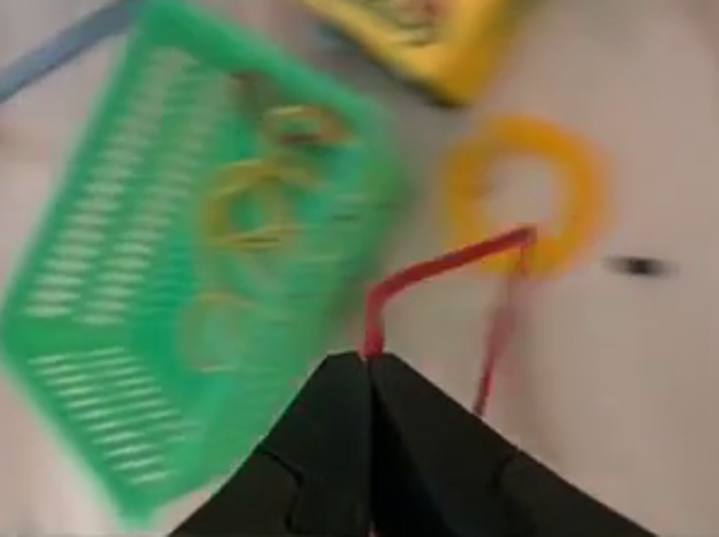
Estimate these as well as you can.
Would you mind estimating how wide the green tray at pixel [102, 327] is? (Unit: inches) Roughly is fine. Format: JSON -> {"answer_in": 5}
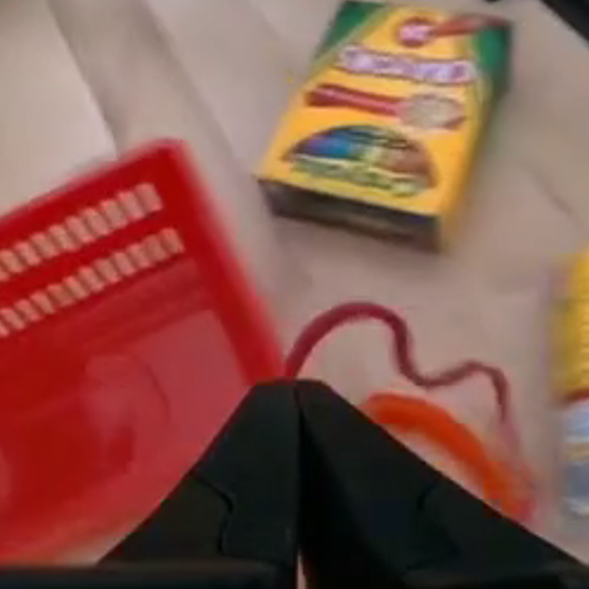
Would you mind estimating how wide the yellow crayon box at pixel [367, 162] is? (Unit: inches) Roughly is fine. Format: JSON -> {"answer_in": 3}
